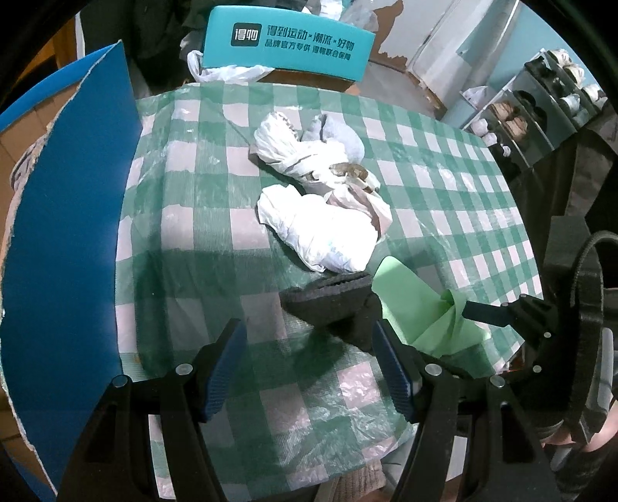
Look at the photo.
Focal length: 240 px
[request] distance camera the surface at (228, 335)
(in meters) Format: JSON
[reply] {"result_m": 0.095}
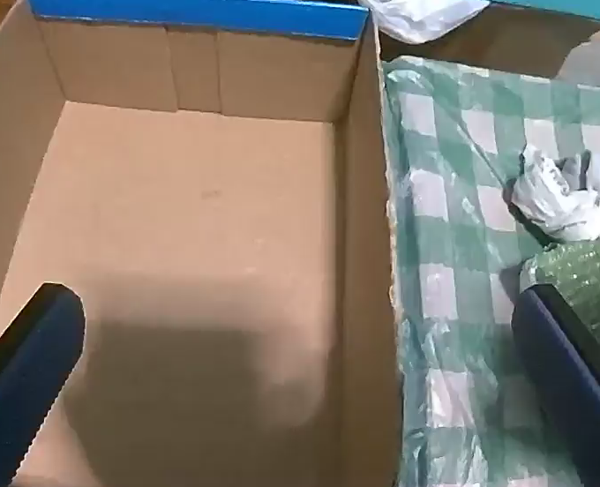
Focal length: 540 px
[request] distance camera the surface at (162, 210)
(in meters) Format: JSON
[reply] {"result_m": 0.351}
